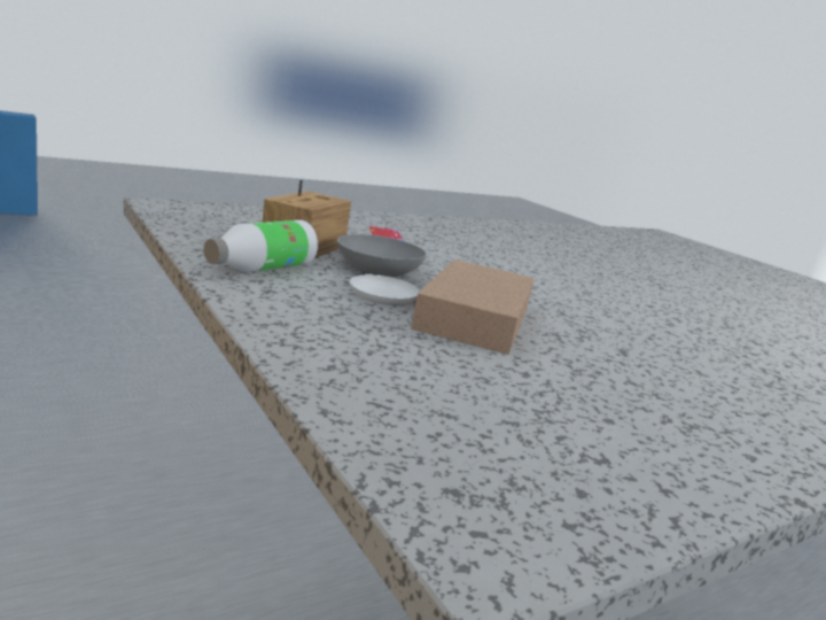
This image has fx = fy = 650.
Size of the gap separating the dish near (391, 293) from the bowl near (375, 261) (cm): 2.0 centimeters
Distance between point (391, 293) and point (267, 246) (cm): 15.9 centimeters
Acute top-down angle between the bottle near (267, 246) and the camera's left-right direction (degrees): 53°
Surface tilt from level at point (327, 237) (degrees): 90°
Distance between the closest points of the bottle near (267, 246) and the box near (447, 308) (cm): 16.9 centimeters
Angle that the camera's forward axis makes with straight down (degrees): 72°
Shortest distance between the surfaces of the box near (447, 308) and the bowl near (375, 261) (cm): 4.2 centimeters
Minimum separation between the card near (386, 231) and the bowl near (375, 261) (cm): 13.5 centimeters
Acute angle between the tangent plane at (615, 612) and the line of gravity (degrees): 0°
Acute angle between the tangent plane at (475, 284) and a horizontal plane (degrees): 0°
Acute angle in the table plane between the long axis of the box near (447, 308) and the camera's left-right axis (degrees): 74°
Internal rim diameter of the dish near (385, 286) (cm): 8.4 centimeters
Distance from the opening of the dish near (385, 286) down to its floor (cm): 1.0 centimeters
